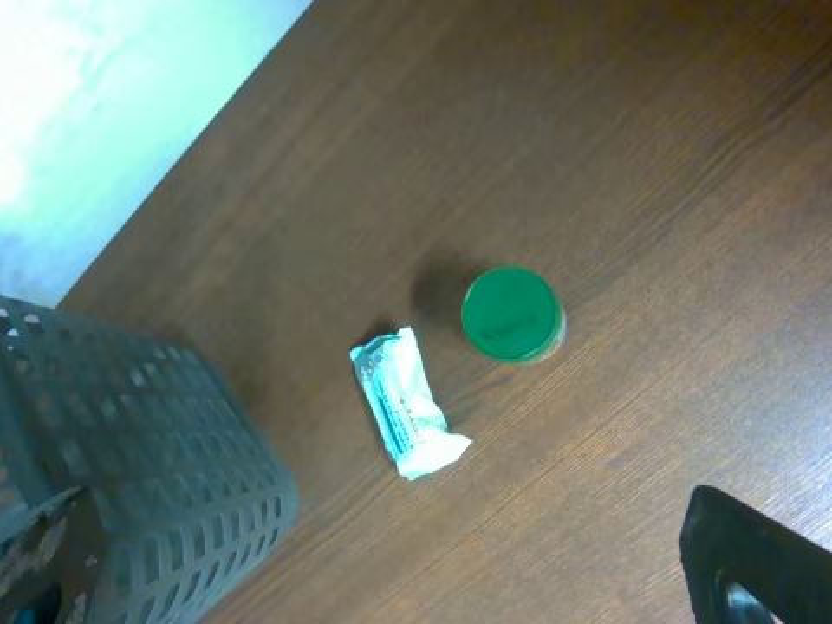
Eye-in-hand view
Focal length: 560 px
[request] the green-lidded jar less than 76 cm from the end effector fingertips
Write 1 for yes and 0 for no.
[reply] 1
